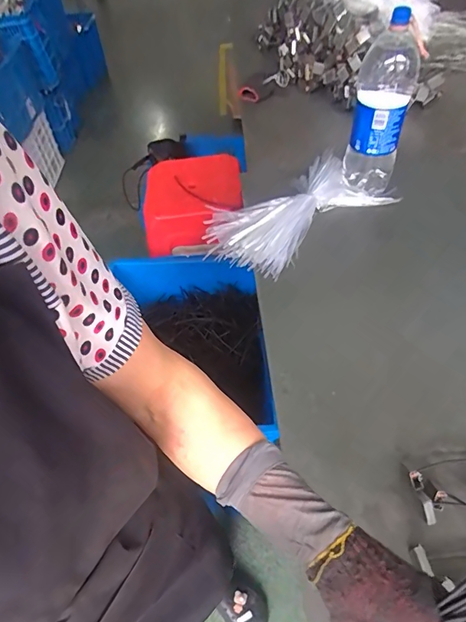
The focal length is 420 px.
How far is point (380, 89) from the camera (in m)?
0.781
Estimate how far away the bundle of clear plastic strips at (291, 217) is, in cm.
91.2
